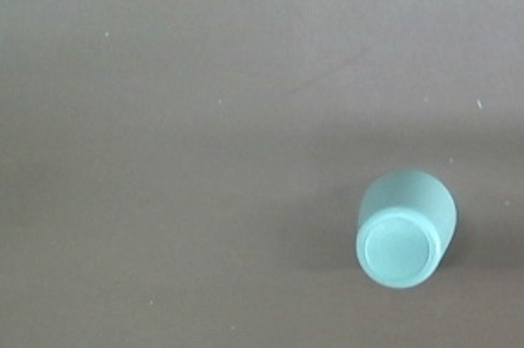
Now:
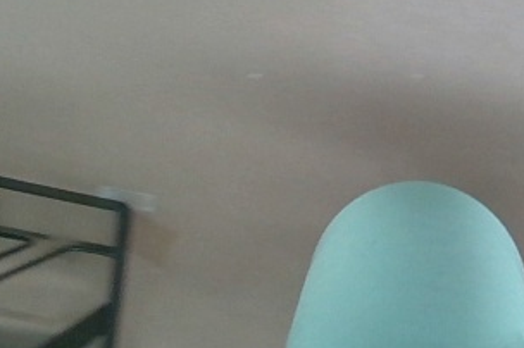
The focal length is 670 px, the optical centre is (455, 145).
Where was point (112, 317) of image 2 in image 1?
out of view
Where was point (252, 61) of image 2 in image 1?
out of view
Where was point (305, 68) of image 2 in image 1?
[28, 47]
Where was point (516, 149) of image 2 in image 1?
[187, 68]
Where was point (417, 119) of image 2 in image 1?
[114, 64]
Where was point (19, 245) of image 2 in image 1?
out of view
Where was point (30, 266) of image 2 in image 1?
out of view
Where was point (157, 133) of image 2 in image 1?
out of view
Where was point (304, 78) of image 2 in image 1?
[29, 54]
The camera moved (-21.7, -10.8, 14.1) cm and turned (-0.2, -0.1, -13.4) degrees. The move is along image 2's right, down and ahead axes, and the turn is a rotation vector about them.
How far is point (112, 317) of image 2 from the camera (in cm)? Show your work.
Match in image 1: out of view, so can't triangulate
Depth by eye ≈ 38.3 cm
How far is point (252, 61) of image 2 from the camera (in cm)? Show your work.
Match in image 1: out of view, so can't triangulate
Depth by eye ≈ 36.2 cm
